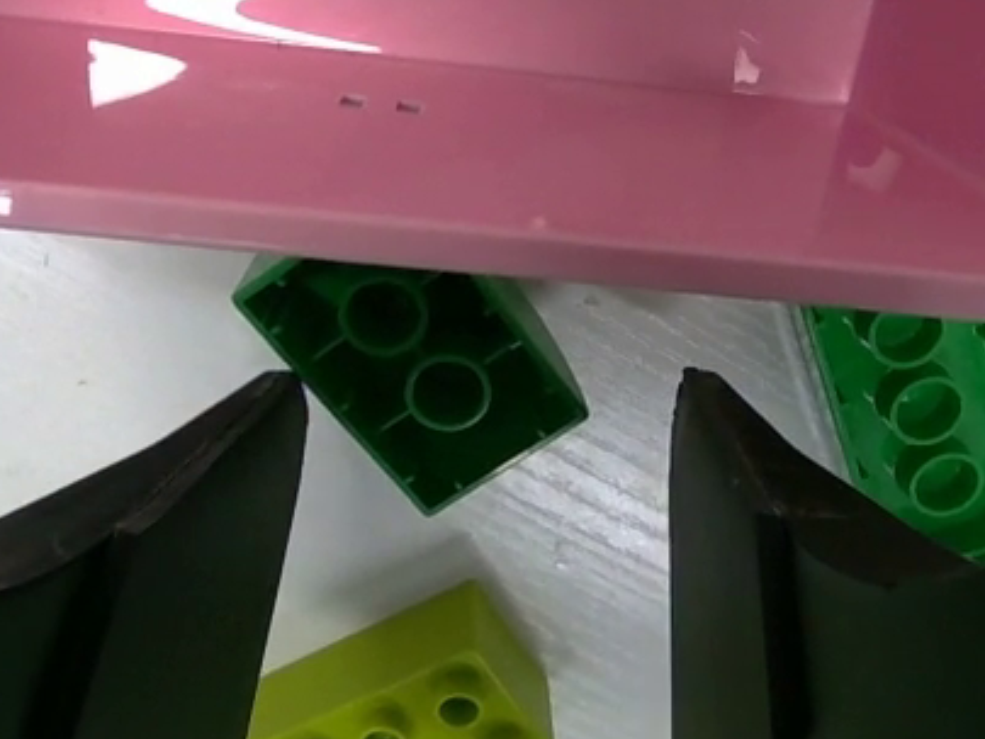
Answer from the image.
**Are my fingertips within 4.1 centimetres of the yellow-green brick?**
no

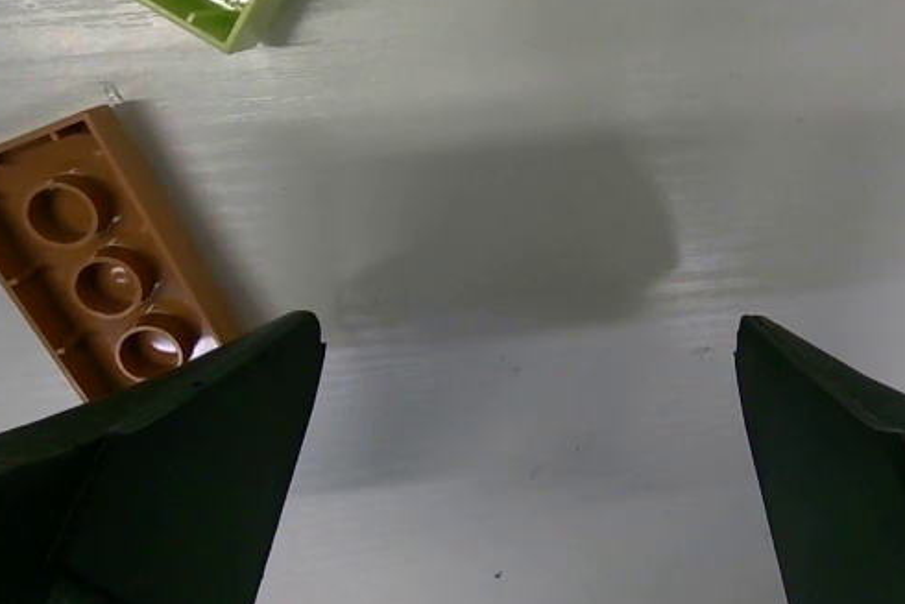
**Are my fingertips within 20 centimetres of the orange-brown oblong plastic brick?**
yes

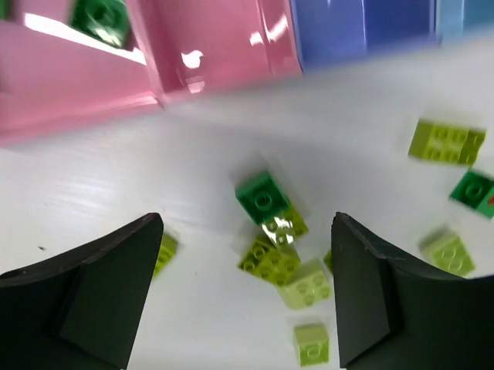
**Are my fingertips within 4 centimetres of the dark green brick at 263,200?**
no

